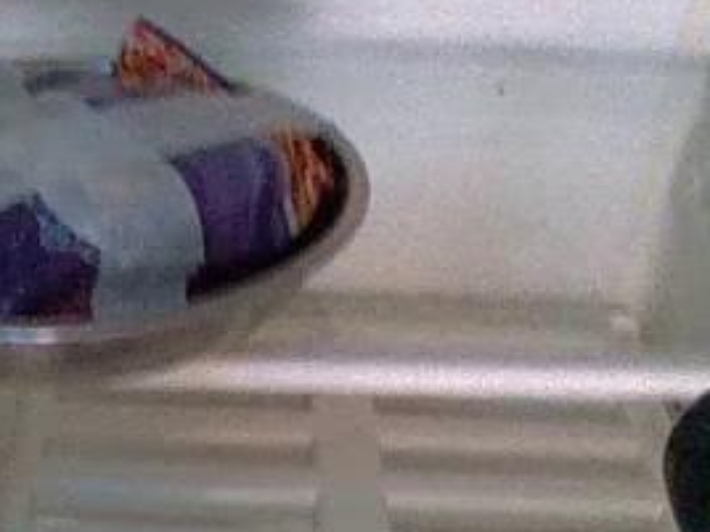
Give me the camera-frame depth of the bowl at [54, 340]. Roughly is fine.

9 inches.

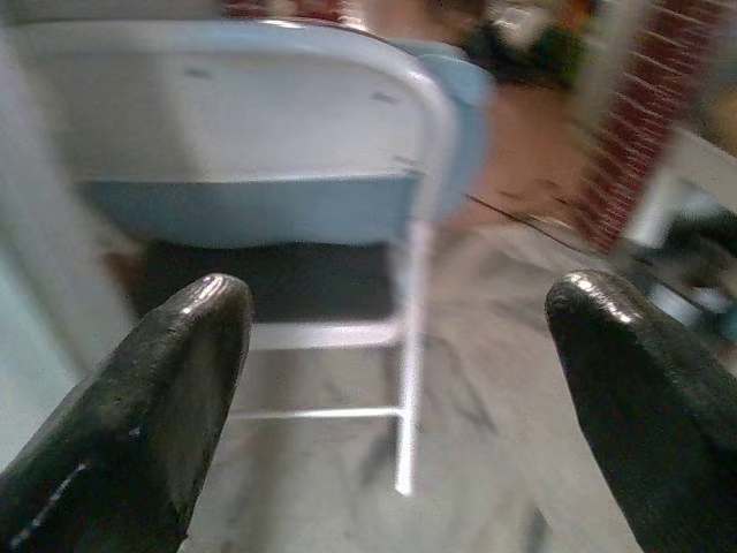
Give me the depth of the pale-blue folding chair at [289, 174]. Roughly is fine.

19 inches.

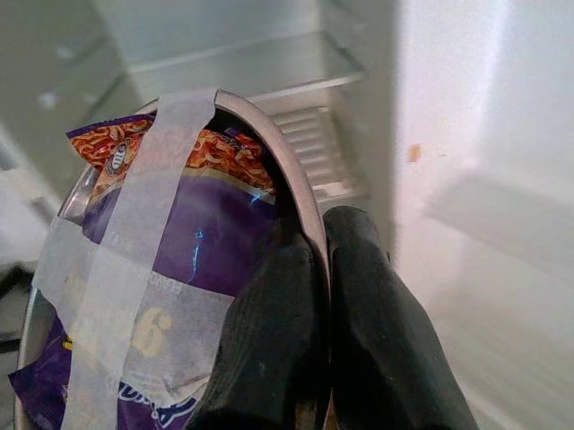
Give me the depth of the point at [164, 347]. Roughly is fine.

4 inches.

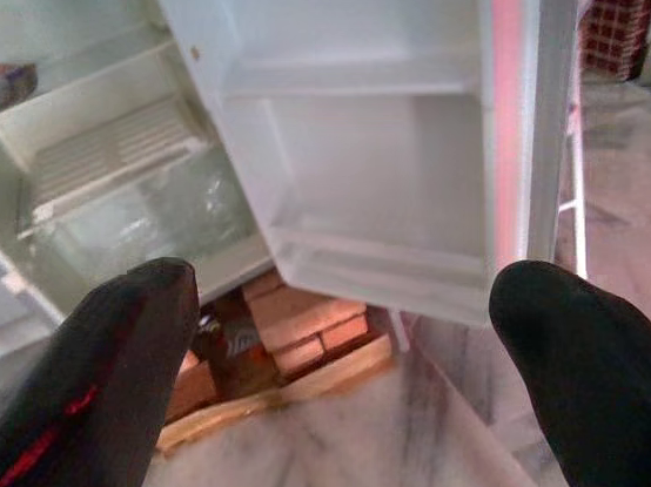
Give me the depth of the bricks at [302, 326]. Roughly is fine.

34 inches.

